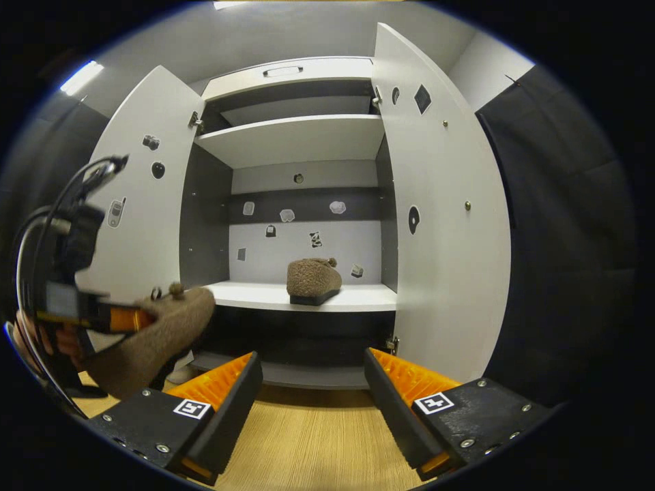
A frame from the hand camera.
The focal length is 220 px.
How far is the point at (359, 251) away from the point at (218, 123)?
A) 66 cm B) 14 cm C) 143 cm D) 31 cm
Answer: A
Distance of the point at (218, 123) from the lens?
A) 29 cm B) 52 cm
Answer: B
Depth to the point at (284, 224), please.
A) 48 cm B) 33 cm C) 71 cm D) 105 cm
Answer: C
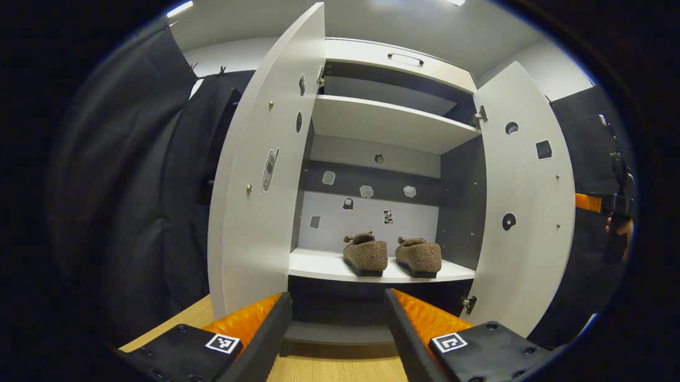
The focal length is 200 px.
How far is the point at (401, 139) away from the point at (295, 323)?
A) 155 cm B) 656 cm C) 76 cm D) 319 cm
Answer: C
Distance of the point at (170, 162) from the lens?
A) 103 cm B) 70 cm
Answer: B
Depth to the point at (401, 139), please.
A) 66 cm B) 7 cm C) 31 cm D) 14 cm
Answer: A
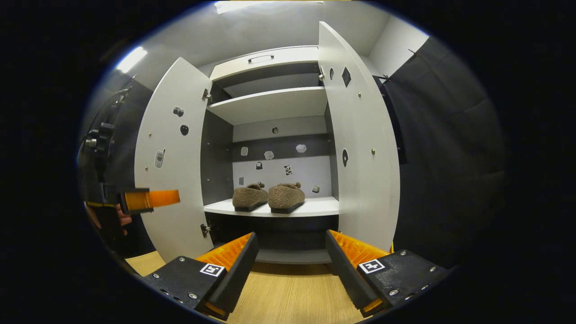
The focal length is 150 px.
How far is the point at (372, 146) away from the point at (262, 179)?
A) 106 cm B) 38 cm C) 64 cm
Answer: C
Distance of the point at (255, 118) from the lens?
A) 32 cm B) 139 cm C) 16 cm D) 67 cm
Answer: D
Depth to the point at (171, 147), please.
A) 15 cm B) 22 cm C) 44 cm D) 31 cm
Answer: D
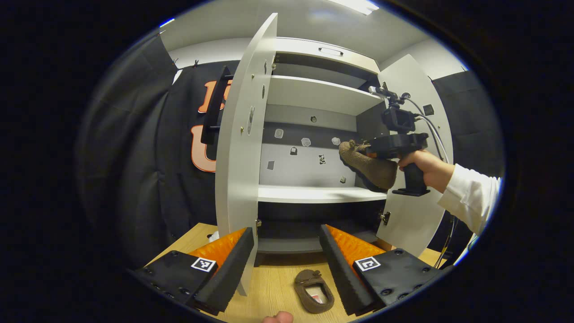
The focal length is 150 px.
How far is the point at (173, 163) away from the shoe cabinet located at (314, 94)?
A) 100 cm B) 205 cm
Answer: A
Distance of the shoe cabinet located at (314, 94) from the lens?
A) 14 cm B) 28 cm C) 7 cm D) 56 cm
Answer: D
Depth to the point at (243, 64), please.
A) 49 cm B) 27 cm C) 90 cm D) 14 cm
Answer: D
